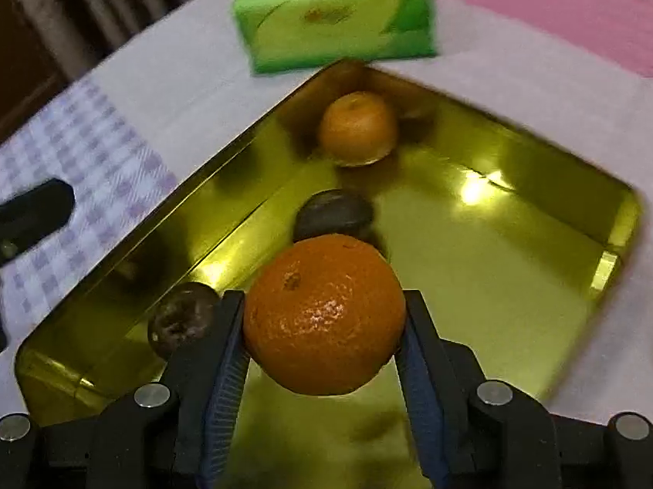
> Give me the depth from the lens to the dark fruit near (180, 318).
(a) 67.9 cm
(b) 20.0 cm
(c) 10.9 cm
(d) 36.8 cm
b
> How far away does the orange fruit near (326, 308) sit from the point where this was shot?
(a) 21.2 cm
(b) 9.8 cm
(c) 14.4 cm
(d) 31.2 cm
b
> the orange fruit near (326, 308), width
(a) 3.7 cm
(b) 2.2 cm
a
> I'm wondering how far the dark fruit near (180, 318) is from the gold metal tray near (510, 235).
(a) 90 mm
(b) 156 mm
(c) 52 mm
b
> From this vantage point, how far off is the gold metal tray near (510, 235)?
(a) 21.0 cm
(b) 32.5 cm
a
